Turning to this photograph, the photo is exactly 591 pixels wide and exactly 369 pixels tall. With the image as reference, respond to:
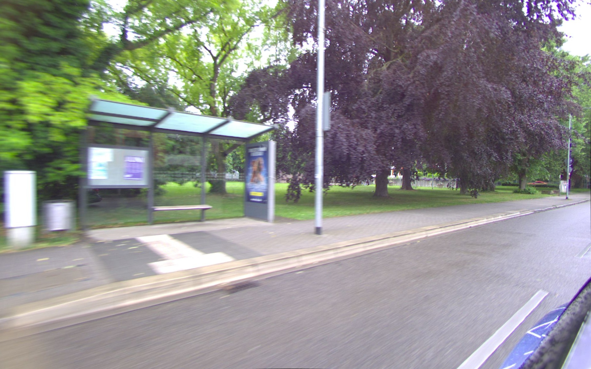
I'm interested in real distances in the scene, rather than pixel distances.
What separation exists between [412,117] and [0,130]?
12593mm

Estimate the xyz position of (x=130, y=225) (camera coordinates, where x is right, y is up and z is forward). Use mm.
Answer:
(-4148, -1105, 7850)

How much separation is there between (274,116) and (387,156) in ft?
18.1

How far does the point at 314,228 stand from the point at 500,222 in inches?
324

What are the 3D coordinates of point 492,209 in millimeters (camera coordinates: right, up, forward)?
(9757, -1343, 14868)

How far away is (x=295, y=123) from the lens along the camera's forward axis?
50.2 ft

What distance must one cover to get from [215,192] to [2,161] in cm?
1318

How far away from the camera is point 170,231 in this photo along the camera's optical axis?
718 cm

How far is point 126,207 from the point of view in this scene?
1114 centimetres

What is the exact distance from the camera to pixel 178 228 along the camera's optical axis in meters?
7.59

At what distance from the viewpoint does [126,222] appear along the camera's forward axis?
26.4 ft

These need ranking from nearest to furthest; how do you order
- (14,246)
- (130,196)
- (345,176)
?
(14,246) → (130,196) → (345,176)

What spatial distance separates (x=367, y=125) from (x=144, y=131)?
929cm

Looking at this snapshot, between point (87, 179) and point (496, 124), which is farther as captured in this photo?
point (496, 124)

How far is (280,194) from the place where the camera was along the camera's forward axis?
922 inches

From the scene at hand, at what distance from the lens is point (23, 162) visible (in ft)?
22.0

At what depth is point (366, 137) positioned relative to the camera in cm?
1220

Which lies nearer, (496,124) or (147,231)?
(147,231)

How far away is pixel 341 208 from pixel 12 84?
11.0m

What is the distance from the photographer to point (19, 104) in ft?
20.9

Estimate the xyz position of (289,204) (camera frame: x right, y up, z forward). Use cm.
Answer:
(-11, -111, 1475)

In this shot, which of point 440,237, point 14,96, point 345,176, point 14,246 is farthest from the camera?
point 345,176
